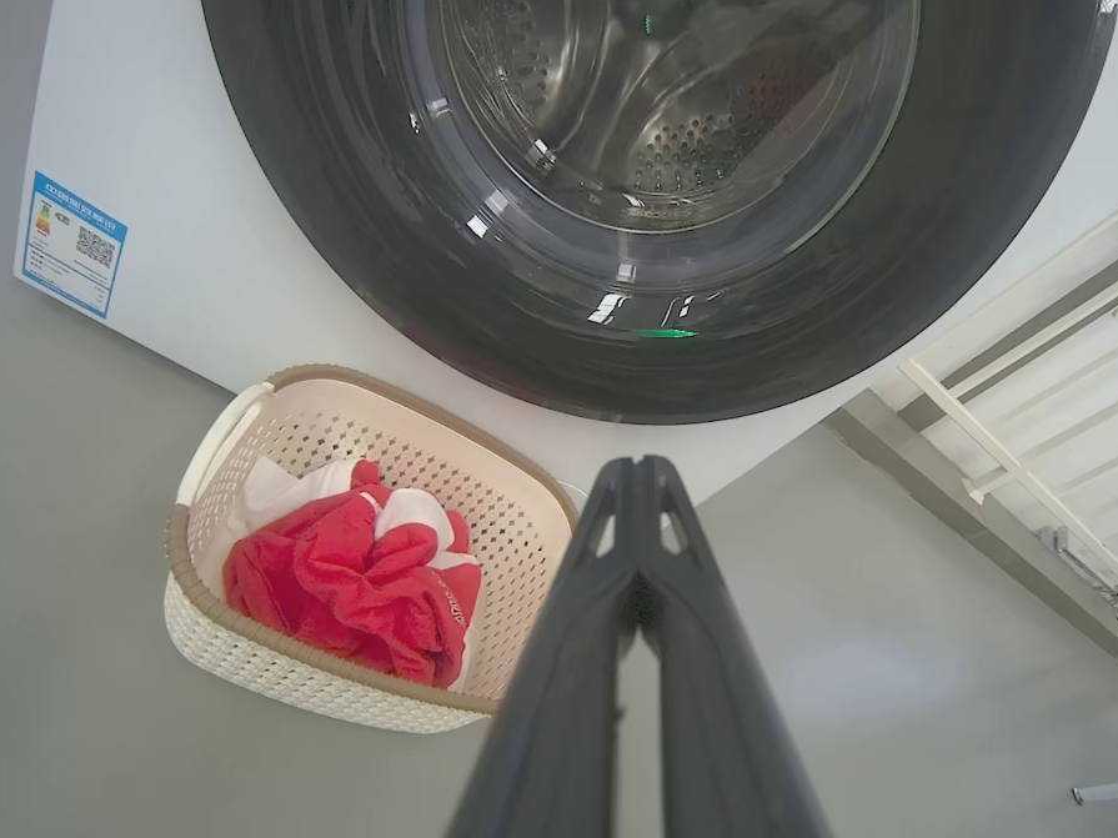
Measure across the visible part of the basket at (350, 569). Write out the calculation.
True size ≈ 23.4 cm
Endpoints: (293, 704), (422, 402)
Size in pixels = √((422 − 293)² + (704 − 402)²) = 328 px
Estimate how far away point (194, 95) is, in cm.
36.7
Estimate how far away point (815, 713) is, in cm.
80.1
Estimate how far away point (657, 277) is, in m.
0.448
